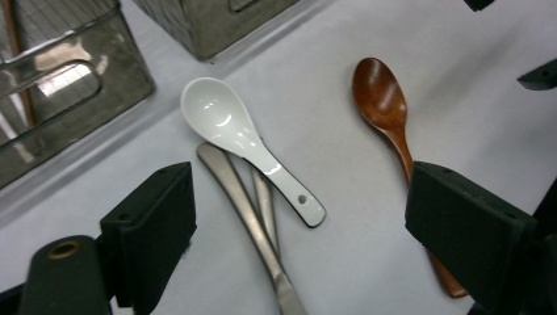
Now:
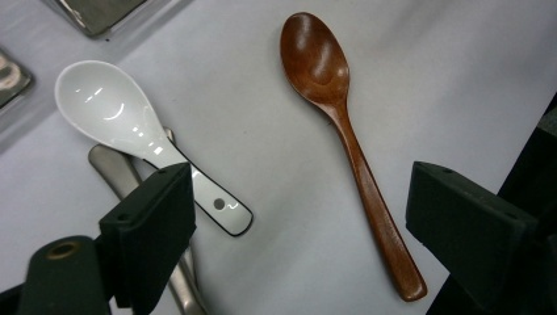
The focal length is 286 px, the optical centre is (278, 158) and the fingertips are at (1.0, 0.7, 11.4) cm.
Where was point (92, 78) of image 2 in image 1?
[209, 91]
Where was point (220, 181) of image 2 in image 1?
[303, 182]
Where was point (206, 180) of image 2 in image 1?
[293, 179]
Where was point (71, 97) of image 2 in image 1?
[193, 105]
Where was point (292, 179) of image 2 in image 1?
[357, 187]
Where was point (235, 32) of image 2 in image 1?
[313, 67]
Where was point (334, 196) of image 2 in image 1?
[391, 205]
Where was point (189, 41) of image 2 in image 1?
[276, 70]
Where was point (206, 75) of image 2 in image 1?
[290, 98]
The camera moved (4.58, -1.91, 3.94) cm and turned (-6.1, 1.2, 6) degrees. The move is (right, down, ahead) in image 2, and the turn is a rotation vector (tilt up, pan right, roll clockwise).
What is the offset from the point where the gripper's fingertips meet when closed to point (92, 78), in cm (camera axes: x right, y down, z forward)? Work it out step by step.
In image 1: (209, 91)
Lens distortion: small
Without the rotation = (209, 91) rotated by (6.1, -1.2, -6) degrees = (192, 66)
Disparity in x = 192 - 92 = 100 px
Pixels from centre = 192 - 278 = -86 px
Depth = (focal length × move right - pixels from centre × move ahead) / disparity = (286 × 4.58 - (-86) × 3.94) / 100 = (1309.88 - (-338.84)) / 100 = 1648.72 / 100 = 16.5 cm
Right of the camera = (x - centre x) × depth / focal length = (92 - 278) × 16.5 / 286 = -10.7 cm
Down from the camera = (y - centre y) × depth / focal length = (78 - 158) × 16.5 / 286 = -4.6 cm
From the fingertips = (right, down, depth) - fingertips = (-10.7, -4.6, 16.5) - (1.0, 0.7, 11.4) = (-11.7, -5.3, 5.1) cm
If I closed now, would that point be between the fingertips? no
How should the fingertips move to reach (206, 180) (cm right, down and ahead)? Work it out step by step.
In image 1: (293, 179)
Lens distortion: small
Without the rotation = (293, 179) rotated by (6.1, -1.2, -6) degrees = (287, 147)
Disparity in x = 287 - 206 = 81 px
Pixels from centre = 287 - 278 = 9 px
Depth = (focal length × move right - pixels from centre × move ahead) / disparity = (286 × 4.58 - 9 × 3.94) / 81 = (1309.88 - 35.46) / 81 = 1274.42 / 81 = 15.7 cm
Right of the camera = (x - centre x) × depth / focal length = (206 - 278) × 15.7 / 286 = -4.0 cm
Down from the camera = (y - centre y) × depth / focal length = (180 - 158) × 15.7 / 286 = 1.2 cm
From the fingertips = (right, down, depth) - fingertips = (-4.0, 1.2, 15.7) - (1.0, 0.7, 11.4) = (-5.0, 0.5, 4.3) cm
If I closed now, would that point be between the fingertips? no
